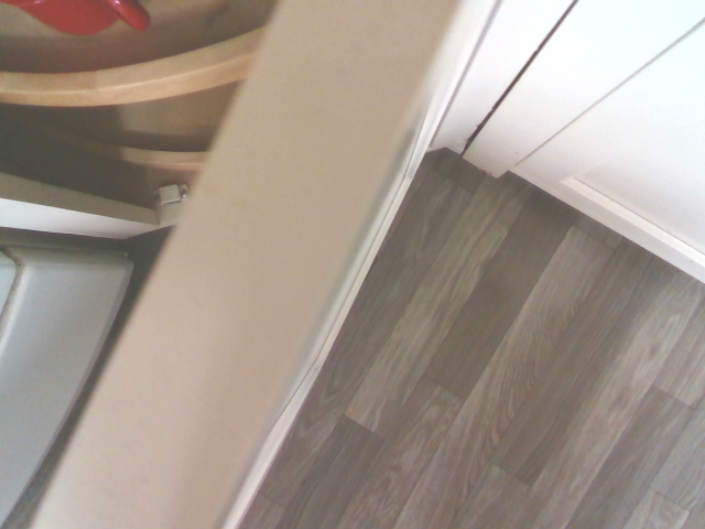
Between the surface at (134,161) and the surface at (20,309), which is at greater depth? Reply in plain English. -> Comparing the surface at (134,161) with the surface at (20,309), the object at greater depth is the surface at (134,161).
Is the separation between the surface at (359,420) and the camera under 80 inches? -> yes
Figure out whether the surface at (14,465) or the surface at (303,154) is nearer the camera. Reply in plain English. -> Comparing the surface at (303,154) and the surface at (14,465), the smaller distance from the camera belongs to the surface at (303,154).
For this image, determine the depth of the surface at (602,474). Reply in plain English. -> Seen from the camera, the surface at (602,474) lies at a depth of 33.8 inches.
what is distance of the surface at (669,423) to the camera
Reply in plain English. -> From the lens, the surface at (669,423) is about 33.7 inches away.
